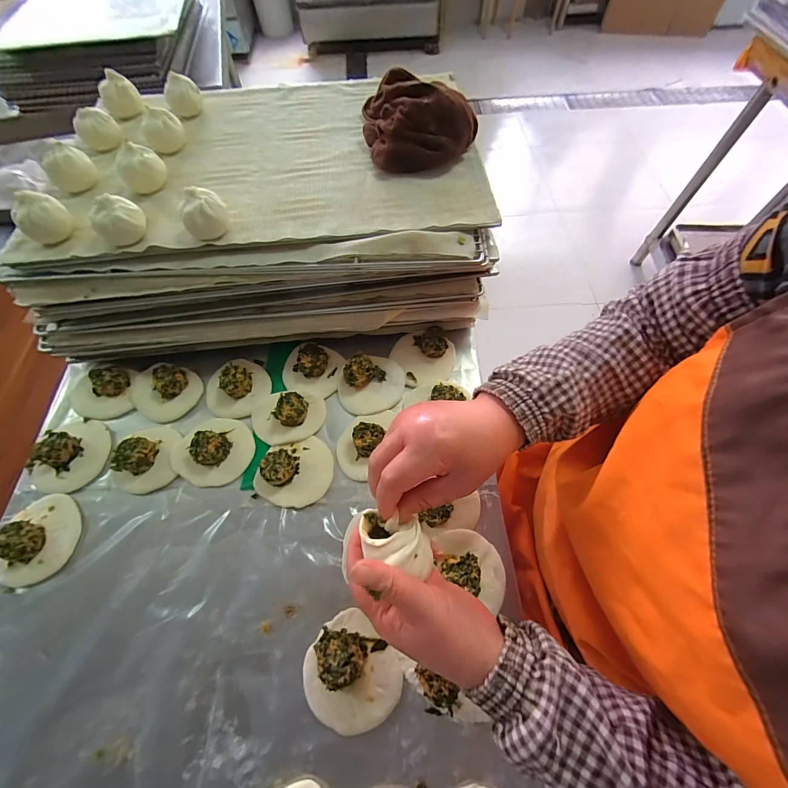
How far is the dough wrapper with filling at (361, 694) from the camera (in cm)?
32.7
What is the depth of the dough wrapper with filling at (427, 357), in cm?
48.7
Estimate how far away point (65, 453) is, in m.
0.423
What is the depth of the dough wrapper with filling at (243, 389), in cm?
47.8
